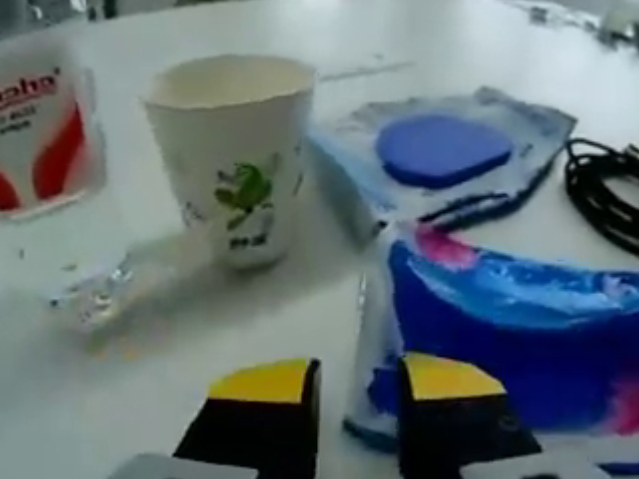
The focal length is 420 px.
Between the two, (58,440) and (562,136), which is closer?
(58,440)

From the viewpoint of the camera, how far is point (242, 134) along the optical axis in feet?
0.46

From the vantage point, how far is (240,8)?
2.401ft

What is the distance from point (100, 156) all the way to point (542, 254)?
20.6cm

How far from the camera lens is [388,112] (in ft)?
0.98

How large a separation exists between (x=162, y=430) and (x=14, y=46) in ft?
0.42

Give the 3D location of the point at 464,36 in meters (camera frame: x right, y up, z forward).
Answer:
(0.236, 0.325, 0.604)

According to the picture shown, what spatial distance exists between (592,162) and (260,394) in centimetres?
28.0

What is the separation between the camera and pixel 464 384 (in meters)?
0.09

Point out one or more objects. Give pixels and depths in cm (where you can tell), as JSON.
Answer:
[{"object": "paper cup", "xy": [232, 156], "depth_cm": 14.7}, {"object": "blue tissue pack", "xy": [542, 356], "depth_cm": 13.3}, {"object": "clear water bottle", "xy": [22, 116]}, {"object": "coiled black cable", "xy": [628, 200]}, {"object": "blue disc", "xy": [446, 150], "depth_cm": 25.9}]

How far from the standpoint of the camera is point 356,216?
0.22m

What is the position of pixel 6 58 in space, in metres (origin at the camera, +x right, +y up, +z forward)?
(-0.089, 0.046, 0.086)

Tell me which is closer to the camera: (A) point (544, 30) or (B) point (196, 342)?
(B) point (196, 342)

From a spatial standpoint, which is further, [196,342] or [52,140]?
[196,342]

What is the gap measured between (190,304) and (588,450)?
0.17m

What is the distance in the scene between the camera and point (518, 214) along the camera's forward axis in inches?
8.91

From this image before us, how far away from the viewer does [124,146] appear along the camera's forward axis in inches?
11.02

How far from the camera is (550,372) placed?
0.13 metres
